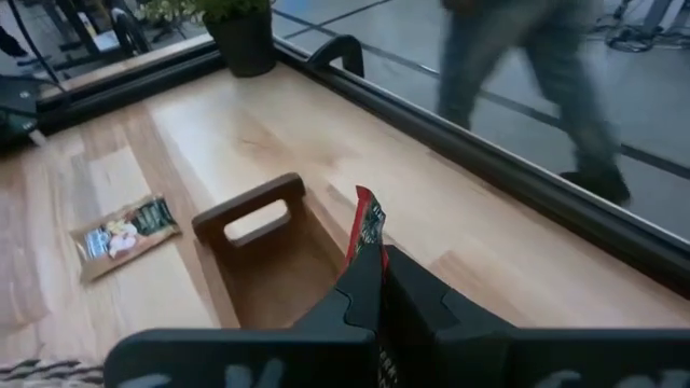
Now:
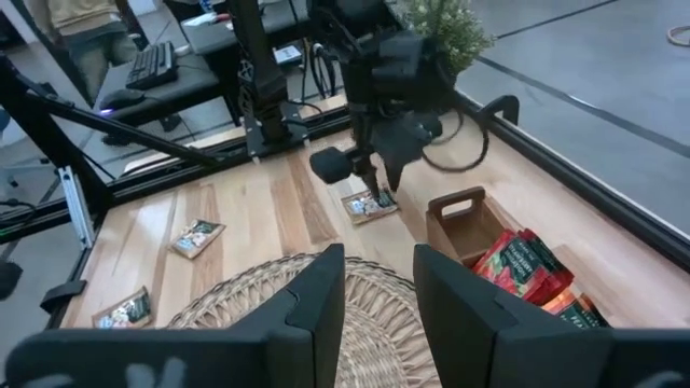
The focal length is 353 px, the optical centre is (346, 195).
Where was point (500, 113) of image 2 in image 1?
[339, 62]
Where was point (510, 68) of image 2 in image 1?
[365, 43]
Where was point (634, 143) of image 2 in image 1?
[482, 106]
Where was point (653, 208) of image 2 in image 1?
hidden
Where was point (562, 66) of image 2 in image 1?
[412, 38]
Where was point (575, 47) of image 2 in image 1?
[420, 21]
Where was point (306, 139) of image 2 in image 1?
[35, 132]
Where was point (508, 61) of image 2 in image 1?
[362, 37]
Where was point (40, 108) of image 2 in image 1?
out of view
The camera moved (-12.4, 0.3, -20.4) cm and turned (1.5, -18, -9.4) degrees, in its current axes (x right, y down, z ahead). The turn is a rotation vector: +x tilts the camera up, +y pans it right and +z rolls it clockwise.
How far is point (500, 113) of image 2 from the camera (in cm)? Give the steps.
Same point in image 1: (339, 62)
Lens distortion: small
With the camera's turn undone = (339, 62) rotated by (-1.5, 18, 9.4) degrees = (475, 76)
Disparity in y = 76 - 113 = -37 px
Pixels from centre = 76 - 195 = -119 px
Depth = (focal length × move down - pixels from centre × move ahead) / disparity = (353 × 0.3 - (-119) × (-20.4)) / (-37) = (105.9 - 2427.6) / (-37) = -2321.7 / (-37) = 62.7 cm
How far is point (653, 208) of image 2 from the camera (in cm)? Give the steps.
Same point in image 1: hidden, so can't triangulate
Depth by eye ≈ 141.4 cm
